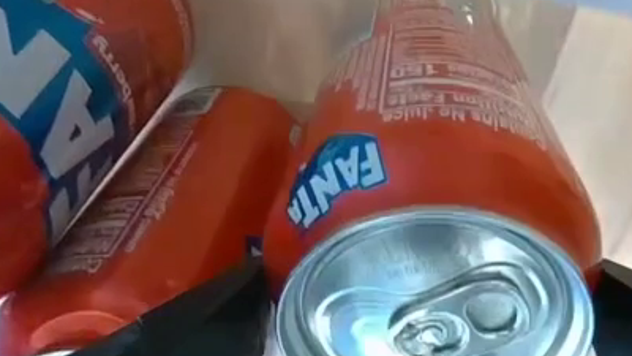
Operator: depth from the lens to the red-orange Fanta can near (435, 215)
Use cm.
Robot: Roughly 7.6 cm
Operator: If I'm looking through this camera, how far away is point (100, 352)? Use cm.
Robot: Roughly 6.8 cm
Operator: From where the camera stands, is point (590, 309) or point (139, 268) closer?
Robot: Point (590, 309)
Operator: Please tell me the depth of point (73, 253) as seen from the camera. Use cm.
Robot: Roughly 12.1 cm
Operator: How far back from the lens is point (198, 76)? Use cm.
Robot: Roughly 20.4 cm
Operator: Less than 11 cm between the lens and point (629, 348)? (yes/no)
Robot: Yes
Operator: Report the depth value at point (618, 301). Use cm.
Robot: Roughly 8.4 cm
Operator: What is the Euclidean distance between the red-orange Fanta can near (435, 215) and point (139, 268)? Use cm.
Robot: Roughly 7.1 cm
